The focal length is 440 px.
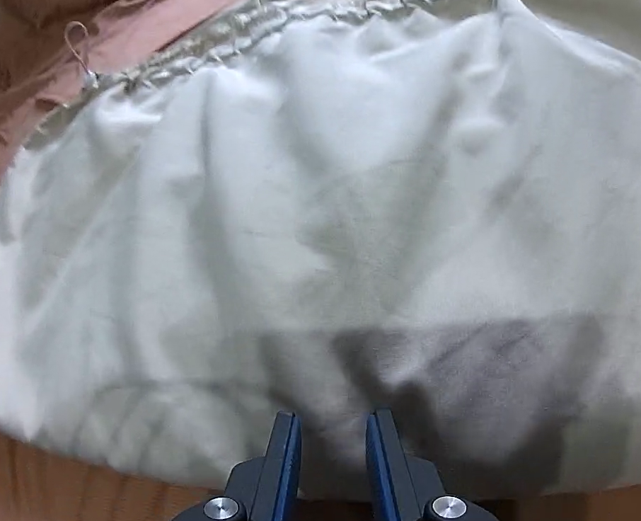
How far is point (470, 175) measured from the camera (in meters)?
0.151

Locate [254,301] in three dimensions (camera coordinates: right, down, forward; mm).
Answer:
(-24, 15, 158)

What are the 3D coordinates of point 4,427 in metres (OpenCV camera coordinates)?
(-0.187, 0.090, 0.193)

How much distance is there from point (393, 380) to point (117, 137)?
28.7 cm

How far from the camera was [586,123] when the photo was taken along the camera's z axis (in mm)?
144

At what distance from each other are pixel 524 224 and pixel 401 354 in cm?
6.0

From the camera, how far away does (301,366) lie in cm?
14.0

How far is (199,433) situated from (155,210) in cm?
12.6

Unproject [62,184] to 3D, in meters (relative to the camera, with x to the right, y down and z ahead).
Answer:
(-0.205, -0.067, 0.303)

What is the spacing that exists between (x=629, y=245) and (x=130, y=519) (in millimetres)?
254

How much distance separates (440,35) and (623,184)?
0.506ft

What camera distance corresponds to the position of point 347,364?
133mm

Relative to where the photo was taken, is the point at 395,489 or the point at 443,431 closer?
the point at 395,489

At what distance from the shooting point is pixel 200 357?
0.160 meters

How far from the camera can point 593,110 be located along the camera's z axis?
14.6 centimetres

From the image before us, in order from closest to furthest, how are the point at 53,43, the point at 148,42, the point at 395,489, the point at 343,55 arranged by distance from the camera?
the point at 395,489 → the point at 343,55 → the point at 148,42 → the point at 53,43

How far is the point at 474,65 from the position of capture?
0.664ft

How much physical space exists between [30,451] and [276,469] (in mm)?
238

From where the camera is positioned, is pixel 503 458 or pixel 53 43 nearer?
pixel 503 458

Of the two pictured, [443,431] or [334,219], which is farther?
[334,219]

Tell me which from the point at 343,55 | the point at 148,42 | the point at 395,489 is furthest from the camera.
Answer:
the point at 148,42

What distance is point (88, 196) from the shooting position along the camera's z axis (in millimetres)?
277

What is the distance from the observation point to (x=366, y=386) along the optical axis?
0.419ft
